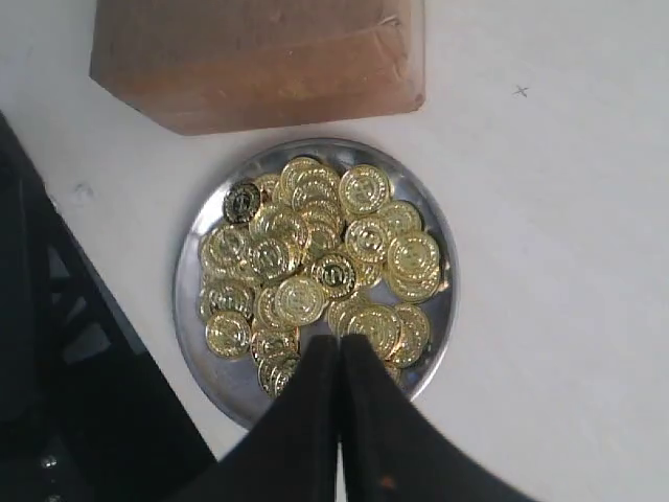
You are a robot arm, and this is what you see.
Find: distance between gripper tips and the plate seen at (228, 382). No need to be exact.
25 cm
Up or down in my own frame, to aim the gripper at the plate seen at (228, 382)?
down
